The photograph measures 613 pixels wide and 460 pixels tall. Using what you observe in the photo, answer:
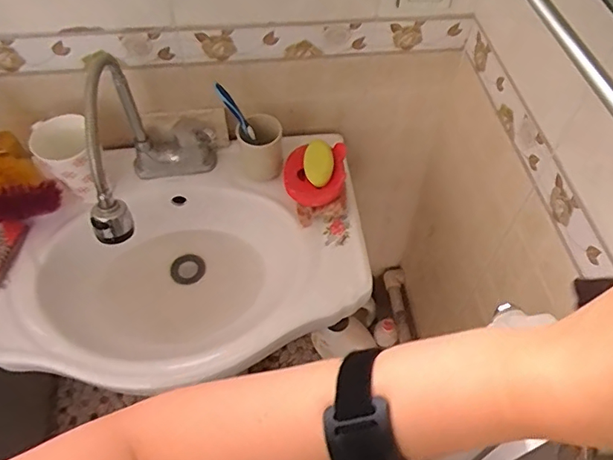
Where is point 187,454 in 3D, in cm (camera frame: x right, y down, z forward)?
(-6.2, 11.8, 28.2)

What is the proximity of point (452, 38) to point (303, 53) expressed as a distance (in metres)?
0.247

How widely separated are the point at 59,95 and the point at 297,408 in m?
0.741

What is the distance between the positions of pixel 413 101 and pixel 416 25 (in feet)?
0.579

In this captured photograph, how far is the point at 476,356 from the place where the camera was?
0.245m

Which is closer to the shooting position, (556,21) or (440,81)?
(556,21)

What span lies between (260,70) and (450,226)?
0.510 meters

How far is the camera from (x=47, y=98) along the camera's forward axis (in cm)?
83.2

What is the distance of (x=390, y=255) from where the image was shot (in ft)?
4.385

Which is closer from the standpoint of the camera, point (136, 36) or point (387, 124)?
point (136, 36)

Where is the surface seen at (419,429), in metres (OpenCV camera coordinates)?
(0.054, 0.095, 0.245)

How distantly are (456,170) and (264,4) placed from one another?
1.480 feet

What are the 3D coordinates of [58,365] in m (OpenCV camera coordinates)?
(-0.345, 0.189, 0.760)

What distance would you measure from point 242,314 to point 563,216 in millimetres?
518

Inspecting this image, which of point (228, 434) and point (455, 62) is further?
point (455, 62)

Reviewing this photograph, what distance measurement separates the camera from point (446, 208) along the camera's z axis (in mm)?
1043

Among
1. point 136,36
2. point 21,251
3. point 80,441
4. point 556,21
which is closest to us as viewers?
point 80,441

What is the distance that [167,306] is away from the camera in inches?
34.85

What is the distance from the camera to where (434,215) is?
1.106 metres

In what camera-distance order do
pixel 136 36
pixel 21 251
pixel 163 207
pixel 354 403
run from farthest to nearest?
pixel 163 207 > pixel 21 251 > pixel 136 36 > pixel 354 403

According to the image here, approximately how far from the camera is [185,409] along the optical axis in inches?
11.83

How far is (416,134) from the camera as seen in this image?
1.009 meters

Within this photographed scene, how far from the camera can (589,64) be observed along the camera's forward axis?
0.379 m
